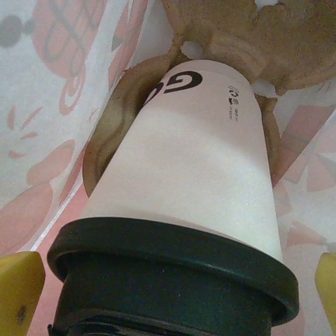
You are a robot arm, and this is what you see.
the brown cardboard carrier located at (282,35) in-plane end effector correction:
6 cm right, then 7 cm up
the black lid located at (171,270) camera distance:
7 cm
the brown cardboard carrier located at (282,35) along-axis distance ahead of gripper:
11 cm
